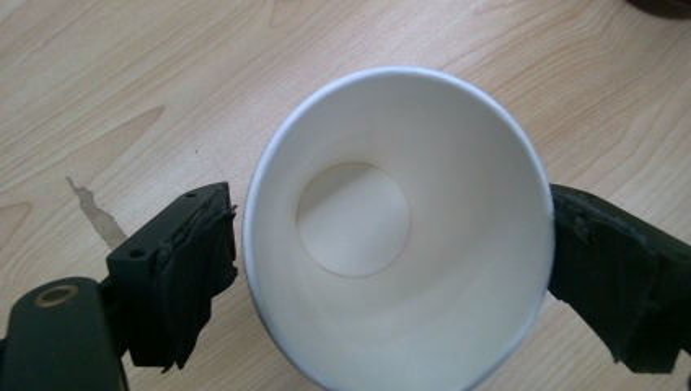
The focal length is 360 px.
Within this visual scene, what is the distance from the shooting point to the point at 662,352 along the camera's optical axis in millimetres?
65

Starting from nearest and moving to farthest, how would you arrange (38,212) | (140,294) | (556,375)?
(140,294), (38,212), (556,375)

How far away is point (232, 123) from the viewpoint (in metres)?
0.17

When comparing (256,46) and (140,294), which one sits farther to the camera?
(256,46)

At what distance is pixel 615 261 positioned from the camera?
0.07 m

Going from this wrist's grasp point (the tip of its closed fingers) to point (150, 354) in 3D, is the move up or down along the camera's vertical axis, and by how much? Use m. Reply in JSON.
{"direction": "down", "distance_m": 0.023}

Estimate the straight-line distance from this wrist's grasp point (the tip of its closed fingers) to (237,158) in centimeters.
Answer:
8.4

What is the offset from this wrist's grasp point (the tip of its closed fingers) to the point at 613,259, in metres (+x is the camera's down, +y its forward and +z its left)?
(0.005, -0.044, -0.044)

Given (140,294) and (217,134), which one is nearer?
(140,294)

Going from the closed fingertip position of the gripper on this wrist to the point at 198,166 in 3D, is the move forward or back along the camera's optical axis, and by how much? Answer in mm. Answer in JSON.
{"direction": "forward", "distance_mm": 51}

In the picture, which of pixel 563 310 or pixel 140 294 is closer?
pixel 140 294

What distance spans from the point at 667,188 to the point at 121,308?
246 mm

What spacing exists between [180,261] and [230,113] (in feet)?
0.37

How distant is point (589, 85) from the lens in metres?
0.18

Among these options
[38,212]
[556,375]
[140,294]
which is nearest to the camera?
[140,294]

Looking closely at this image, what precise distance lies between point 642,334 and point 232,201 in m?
0.15

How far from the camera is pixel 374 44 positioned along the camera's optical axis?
0.572 ft

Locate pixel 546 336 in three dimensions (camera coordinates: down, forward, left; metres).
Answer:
(0.071, 0.178, -0.102)

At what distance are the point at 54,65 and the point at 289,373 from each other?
17.7 centimetres

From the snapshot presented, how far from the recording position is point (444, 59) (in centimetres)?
17.7

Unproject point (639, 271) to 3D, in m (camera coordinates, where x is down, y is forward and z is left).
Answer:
(0.014, 0.064, -0.054)

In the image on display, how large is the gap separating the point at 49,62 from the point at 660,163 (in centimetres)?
30.6

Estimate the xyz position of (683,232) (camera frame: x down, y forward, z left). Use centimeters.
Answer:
(1.9, 18.6, -17.9)

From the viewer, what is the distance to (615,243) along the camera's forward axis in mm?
69

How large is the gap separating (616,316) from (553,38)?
0.541ft

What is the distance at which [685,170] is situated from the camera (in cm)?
18.8

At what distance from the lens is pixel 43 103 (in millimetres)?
158
